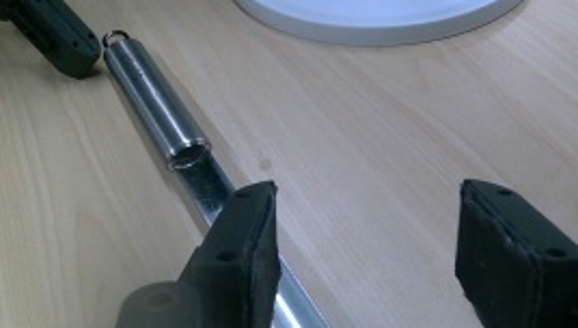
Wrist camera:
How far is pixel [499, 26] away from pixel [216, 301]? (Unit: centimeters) 23.7 centimeters
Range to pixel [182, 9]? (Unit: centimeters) 30.0 centimeters
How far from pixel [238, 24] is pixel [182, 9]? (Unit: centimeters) 4.2 centimeters
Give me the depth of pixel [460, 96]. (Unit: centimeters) 22.1 centimeters
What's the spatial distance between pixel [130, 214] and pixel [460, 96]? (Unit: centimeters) 16.0 centimeters
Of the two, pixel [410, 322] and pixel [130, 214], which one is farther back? Pixel [130, 214]
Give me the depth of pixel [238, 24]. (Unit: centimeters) 28.2 centimeters
